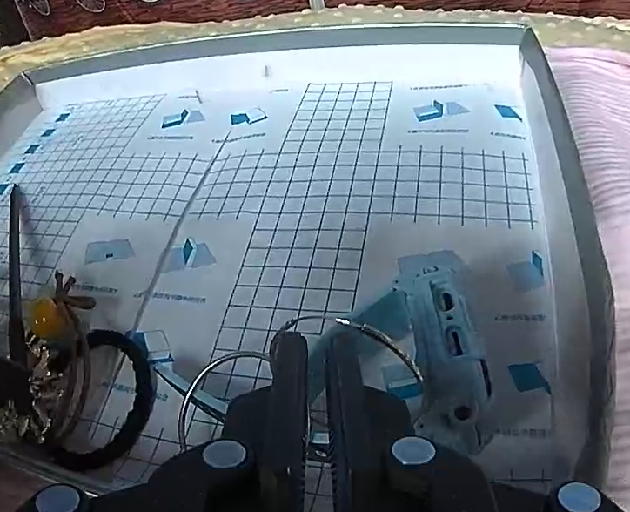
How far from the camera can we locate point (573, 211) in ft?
0.579

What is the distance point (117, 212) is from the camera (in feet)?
0.843

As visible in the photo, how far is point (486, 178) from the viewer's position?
0.225 m

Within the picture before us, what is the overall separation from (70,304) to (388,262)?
0.427 feet

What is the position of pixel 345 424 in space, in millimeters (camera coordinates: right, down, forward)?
(5, 29, 90)

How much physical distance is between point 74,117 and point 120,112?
41 millimetres

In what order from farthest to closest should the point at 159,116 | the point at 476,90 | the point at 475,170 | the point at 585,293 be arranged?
1. the point at 159,116
2. the point at 476,90
3. the point at 475,170
4. the point at 585,293

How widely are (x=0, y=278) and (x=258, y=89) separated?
7.22 inches

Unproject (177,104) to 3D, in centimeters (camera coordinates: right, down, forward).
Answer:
(-8.4, -9.1, 31.1)

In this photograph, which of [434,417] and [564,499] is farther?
[434,417]

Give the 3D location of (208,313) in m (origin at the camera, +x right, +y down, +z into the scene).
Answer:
(-0.041, 0.023, 0.206)

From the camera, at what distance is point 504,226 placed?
206 mm

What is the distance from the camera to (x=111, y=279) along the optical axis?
0.745 feet

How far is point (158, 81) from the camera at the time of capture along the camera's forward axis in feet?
1.060

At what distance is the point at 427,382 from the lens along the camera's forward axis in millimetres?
131

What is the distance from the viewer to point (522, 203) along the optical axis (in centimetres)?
21.3

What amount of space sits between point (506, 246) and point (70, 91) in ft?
1.013

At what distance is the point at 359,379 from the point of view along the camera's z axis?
0.104 metres

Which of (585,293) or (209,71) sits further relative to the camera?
(209,71)

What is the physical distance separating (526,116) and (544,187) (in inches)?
2.16

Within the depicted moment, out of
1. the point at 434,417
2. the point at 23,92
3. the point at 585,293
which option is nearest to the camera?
the point at 434,417

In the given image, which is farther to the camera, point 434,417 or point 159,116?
point 159,116

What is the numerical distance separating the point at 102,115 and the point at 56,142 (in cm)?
3.5
